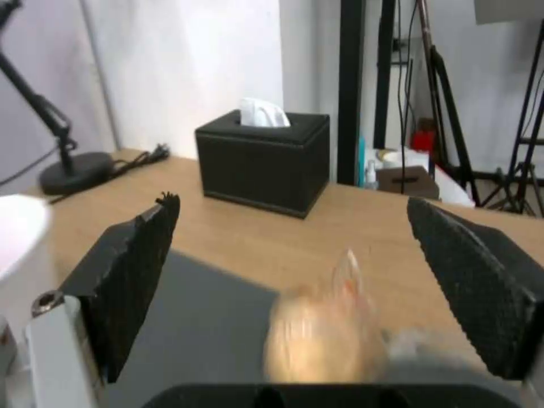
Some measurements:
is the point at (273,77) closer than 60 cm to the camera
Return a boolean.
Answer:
true
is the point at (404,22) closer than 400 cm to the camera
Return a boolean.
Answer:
true
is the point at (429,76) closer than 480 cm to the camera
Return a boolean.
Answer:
true
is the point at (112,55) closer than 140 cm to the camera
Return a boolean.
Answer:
true
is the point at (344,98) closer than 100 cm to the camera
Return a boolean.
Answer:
true
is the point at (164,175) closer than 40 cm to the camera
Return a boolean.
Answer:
false
